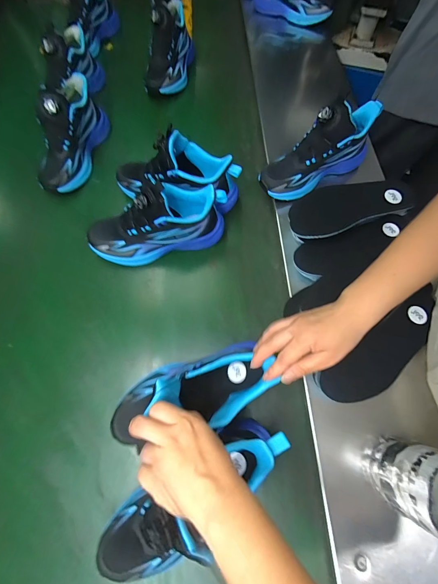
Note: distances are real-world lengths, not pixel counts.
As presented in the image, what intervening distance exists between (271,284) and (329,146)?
26.3 centimetres

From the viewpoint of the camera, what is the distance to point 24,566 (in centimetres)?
38.6

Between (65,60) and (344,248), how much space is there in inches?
30.30

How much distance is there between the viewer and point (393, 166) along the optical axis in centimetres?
75.9

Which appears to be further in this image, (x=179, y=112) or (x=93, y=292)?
(x=179, y=112)

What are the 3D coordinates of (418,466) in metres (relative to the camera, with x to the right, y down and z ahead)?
(0.218, 0.187, 0.295)

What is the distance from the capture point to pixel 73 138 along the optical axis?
1.902 feet

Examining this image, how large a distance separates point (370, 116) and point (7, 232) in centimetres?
73.3

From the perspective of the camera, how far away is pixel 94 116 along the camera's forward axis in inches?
24.78

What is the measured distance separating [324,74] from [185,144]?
3.038ft

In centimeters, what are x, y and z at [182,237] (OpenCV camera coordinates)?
(-6.1, -10.0, 48.6)

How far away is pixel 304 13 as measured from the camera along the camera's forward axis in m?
0.76

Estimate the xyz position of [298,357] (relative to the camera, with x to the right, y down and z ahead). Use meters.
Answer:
(0.091, 0.072, 0.306)

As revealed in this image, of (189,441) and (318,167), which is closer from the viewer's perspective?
(189,441)

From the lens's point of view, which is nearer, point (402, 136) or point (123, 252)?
point (123, 252)

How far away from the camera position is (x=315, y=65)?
0.97 meters

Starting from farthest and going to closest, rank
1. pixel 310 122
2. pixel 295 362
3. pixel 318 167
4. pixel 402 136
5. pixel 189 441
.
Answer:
1. pixel 310 122
2. pixel 402 136
3. pixel 318 167
4. pixel 295 362
5. pixel 189 441

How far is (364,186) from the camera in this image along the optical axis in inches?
17.80

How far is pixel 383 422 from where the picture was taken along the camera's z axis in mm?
467

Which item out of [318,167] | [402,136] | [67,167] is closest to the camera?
[318,167]

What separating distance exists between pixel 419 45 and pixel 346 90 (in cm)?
60.5

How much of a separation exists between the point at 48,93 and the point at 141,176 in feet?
0.78

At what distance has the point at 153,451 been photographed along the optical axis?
0.868 ft
